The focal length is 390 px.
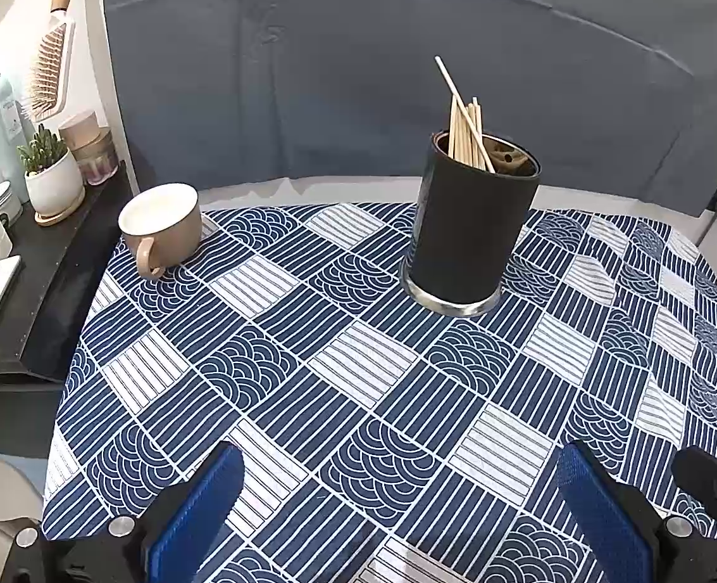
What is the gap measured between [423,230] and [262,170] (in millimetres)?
300

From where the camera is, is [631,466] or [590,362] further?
[590,362]

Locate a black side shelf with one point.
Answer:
(37,284)

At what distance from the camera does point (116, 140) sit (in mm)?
463

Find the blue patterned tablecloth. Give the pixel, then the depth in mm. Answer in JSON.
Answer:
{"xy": [374, 384], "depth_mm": 338}

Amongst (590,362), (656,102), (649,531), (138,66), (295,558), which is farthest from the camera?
(656,102)

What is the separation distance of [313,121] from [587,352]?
1.494 feet

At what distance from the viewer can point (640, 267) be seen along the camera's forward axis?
0.492 metres

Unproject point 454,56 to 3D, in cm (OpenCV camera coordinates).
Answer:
(11.8, -32.1, 44.5)

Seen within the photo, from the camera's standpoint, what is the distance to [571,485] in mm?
89

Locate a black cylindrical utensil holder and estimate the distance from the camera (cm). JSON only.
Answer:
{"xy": [466, 233], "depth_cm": 33.7}

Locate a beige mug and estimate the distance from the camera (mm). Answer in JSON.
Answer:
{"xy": [159, 233], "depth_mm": 375}

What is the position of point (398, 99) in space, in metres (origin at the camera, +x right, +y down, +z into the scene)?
(0.049, -0.267, 0.491)

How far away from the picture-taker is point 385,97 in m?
0.489

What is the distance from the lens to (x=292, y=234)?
0.480m

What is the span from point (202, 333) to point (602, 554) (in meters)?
0.372

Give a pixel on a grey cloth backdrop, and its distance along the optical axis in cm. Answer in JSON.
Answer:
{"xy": [400, 49], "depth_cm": 43.7}

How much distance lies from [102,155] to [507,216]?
519 mm

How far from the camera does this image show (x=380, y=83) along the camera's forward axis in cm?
47.2

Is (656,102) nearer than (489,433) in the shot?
No

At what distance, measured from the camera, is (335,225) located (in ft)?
1.633

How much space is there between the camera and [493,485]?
27.2 centimetres
